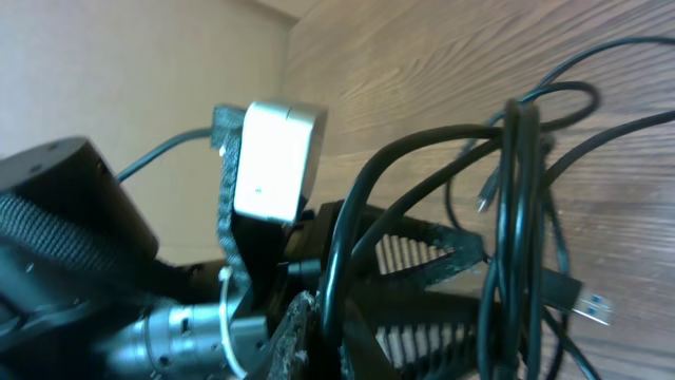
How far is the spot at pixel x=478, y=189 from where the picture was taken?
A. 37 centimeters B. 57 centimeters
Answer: A
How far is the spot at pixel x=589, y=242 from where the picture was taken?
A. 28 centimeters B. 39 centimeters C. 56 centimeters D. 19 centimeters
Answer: A
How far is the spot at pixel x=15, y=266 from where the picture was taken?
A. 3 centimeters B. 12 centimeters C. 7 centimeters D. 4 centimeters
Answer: B
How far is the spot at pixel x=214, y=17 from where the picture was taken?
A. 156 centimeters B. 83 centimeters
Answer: B
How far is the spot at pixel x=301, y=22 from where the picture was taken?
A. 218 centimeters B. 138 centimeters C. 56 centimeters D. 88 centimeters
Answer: D
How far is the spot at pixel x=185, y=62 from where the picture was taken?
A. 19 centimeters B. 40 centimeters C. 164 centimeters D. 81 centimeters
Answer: D
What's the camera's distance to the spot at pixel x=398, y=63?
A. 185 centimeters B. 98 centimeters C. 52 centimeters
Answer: C
